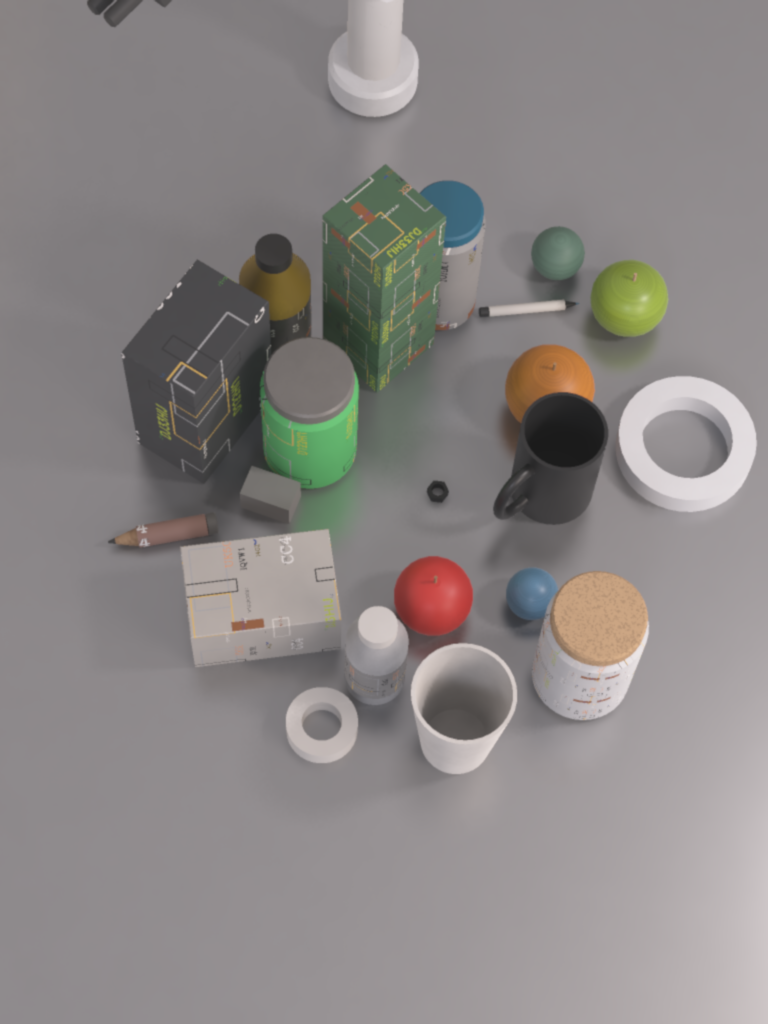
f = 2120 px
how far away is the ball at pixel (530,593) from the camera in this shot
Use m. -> approx. 1.70 metres
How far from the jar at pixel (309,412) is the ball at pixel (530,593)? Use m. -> approx. 0.23 metres
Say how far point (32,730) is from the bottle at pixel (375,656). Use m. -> approx. 0.29 metres
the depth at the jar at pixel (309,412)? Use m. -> approx. 1.66 metres
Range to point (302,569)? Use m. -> approx. 1.67 metres
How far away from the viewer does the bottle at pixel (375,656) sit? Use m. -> approx. 1.62 metres
